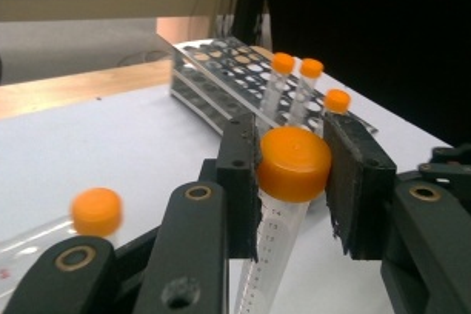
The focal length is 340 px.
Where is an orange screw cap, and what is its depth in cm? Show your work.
Pixel: (294, 163)
Edge pixels: (261, 160), (329, 168)
Size in the image = √((329 − 261)² + (168 − 160)²) = 68 px
Actual size ≈ 1.9 cm
Distance from the camera = focal length × actual size / size in the image = 340 × 1.9 / 68 = 9.5 cm
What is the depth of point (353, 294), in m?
0.276
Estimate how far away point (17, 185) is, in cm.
28.7
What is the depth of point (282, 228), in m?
0.113
